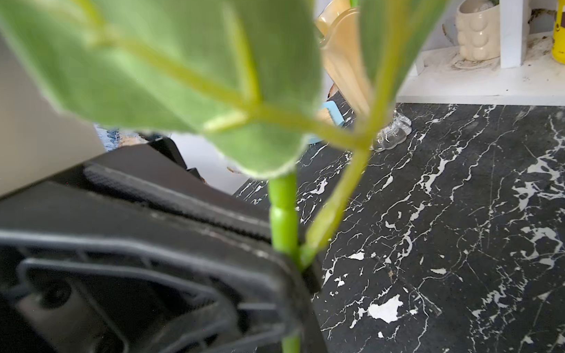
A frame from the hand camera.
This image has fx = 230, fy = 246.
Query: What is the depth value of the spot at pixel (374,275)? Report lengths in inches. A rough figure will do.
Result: Approx. 12 in
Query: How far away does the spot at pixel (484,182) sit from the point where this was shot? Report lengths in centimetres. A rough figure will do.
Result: Approx. 29 cm
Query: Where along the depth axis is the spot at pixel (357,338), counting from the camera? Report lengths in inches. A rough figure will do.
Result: Approx. 11 in
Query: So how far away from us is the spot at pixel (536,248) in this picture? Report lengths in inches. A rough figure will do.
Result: Approx. 9 in
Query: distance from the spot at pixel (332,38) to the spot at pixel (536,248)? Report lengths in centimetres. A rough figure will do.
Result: Approx. 32 cm
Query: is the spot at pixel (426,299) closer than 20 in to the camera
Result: Yes
